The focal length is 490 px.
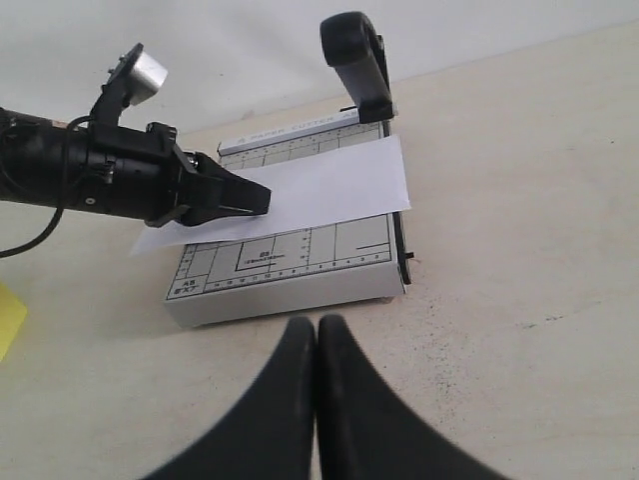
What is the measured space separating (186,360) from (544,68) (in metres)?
0.475

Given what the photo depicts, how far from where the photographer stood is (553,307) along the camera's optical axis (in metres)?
0.310

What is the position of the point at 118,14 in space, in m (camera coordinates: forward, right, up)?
(0.614, -0.247, 0.252)

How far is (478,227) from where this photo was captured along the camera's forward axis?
1.262 feet

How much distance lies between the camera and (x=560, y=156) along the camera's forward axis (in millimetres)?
421

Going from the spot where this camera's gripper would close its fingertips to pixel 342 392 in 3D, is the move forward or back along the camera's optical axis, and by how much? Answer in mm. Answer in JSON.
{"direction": "back", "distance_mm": 38}

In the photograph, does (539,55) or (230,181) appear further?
(539,55)

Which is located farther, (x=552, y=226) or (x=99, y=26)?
(x=99, y=26)

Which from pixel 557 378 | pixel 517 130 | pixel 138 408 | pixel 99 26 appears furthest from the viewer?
pixel 99 26

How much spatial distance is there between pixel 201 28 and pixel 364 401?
61.8cm

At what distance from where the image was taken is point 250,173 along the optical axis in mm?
473

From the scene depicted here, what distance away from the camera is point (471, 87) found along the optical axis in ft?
1.851

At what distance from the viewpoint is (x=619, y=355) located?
10.79 inches

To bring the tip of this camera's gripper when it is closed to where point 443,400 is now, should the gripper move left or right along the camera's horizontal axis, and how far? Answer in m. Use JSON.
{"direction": "right", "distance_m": 0.073}

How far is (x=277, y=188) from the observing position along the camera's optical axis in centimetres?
43.8

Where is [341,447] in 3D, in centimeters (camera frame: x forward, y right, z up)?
(6.7, 0.3, -3.1)

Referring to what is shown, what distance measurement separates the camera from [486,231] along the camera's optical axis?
1.241ft

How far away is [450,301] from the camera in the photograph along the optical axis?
1.108 feet

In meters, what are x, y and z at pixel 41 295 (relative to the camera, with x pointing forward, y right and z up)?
(0.499, -0.278, -0.077)

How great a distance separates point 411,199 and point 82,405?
0.308 metres

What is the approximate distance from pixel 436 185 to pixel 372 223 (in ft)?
0.355

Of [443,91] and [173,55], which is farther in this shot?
[173,55]

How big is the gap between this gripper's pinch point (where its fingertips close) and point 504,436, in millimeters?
189

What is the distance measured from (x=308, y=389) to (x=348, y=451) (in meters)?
0.021

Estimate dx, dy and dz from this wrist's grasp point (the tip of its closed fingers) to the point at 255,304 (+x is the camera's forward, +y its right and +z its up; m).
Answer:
(0.244, -0.046, -0.031)

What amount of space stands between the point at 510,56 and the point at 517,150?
0.205 meters

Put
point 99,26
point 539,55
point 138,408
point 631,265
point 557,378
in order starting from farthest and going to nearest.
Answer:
point 99,26
point 539,55
point 138,408
point 631,265
point 557,378
